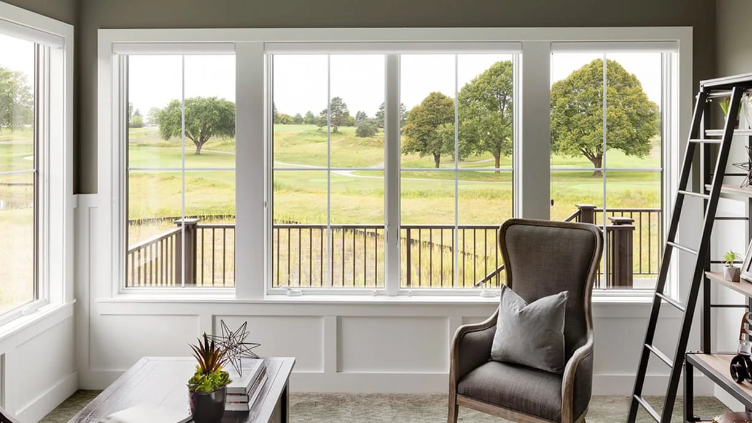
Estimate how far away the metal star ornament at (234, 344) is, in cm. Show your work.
Endpoints: (221, 319), (242, 376)
Actual size ≈ 26.4 cm
Size in pixels = √((242 - 221)² + (376 - 319)²) = 61 px
Focal length ≈ 660 px
Distance from the camera = focal length × actual size / size in pixels = 660 × 26.4 / 61 = 285.6 cm
